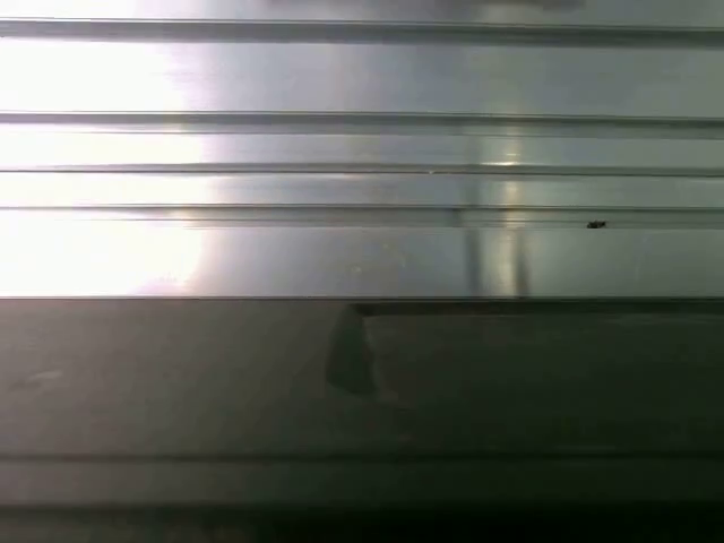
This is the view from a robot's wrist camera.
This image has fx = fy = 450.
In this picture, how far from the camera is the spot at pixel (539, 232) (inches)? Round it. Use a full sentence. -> In this image, the depth of the spot at pixel (539, 232) is roughly 8 in.
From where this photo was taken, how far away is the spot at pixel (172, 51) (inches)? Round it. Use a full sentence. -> The spot at pixel (172, 51) sits 8 in from the camera.
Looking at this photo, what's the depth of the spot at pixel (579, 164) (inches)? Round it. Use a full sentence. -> In this image, the depth of the spot at pixel (579, 164) is roughly 8 in.
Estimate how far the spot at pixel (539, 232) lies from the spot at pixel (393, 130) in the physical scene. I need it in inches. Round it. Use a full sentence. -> Measured point to point, the spot at pixel (393, 130) and the spot at pixel (539, 232) are 3 in apart.
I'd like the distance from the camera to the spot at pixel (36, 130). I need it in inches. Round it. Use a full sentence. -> The spot at pixel (36, 130) lies at roughly 8 in from the camera.
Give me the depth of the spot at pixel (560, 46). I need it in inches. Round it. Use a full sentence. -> Relative to the camera, the spot at pixel (560, 46) sits at a depth of 8 in.
